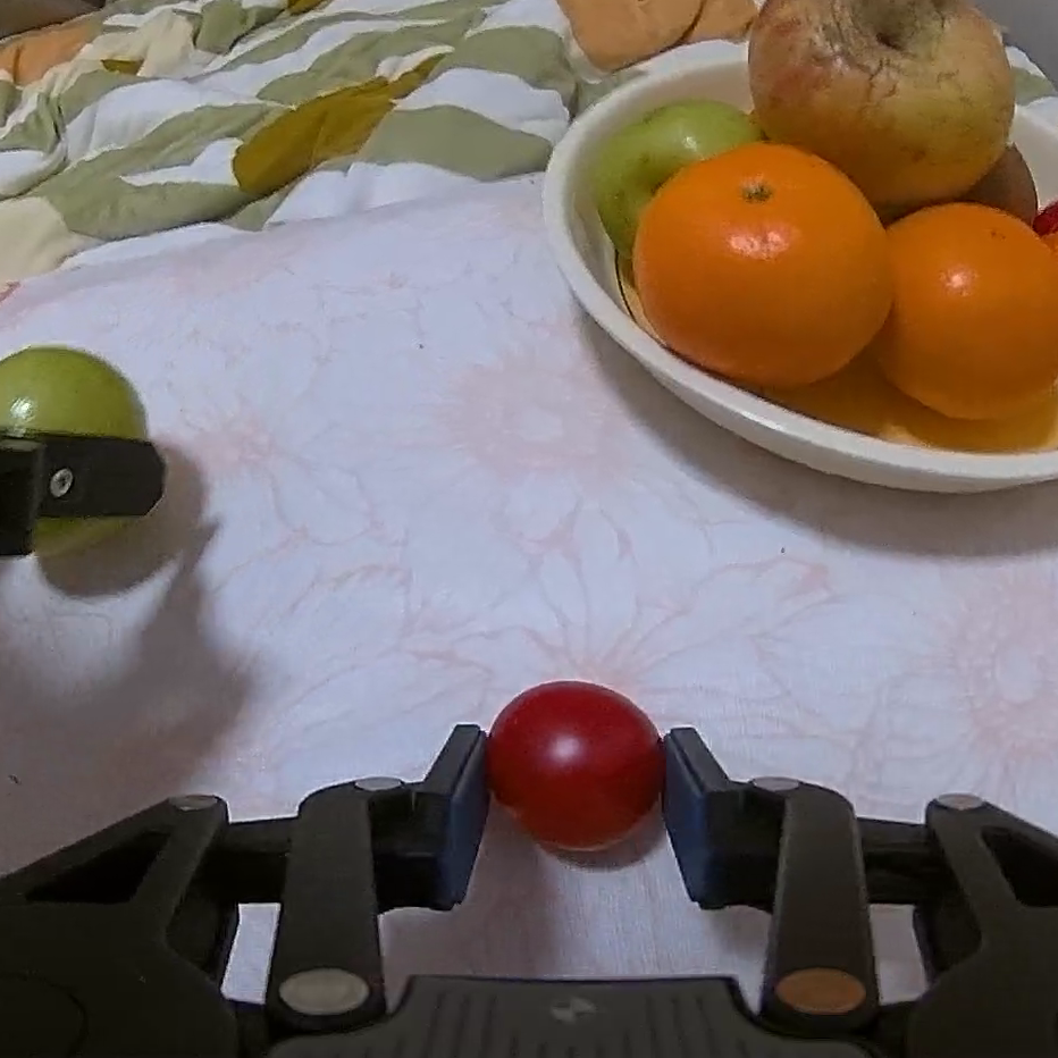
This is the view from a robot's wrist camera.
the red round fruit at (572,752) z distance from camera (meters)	0.133
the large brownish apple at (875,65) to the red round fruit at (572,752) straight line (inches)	6.5
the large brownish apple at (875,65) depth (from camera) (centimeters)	16.7
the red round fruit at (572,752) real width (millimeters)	29
